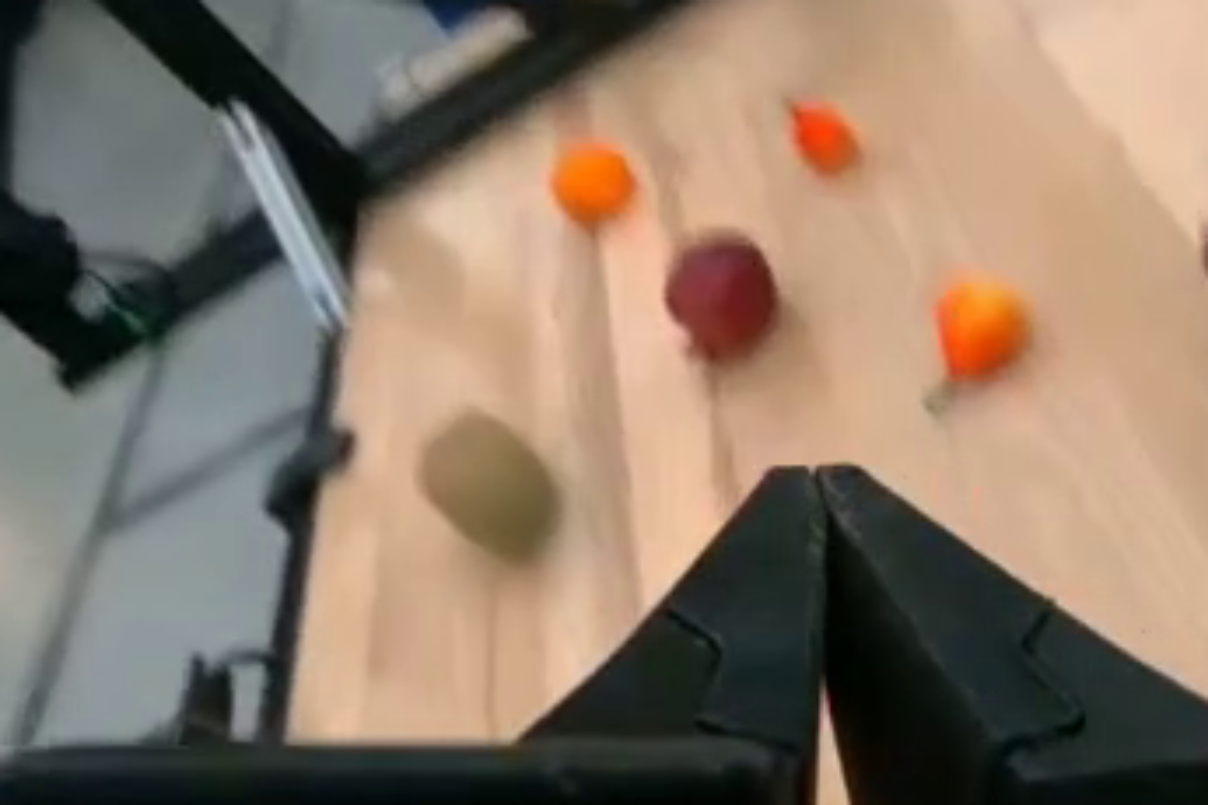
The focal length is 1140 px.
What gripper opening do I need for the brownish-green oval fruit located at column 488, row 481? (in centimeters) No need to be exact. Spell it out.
Four centimetres

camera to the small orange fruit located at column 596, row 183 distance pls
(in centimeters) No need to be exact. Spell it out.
Sixty centimetres

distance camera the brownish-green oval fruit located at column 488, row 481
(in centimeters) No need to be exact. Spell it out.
Forty-six centimetres

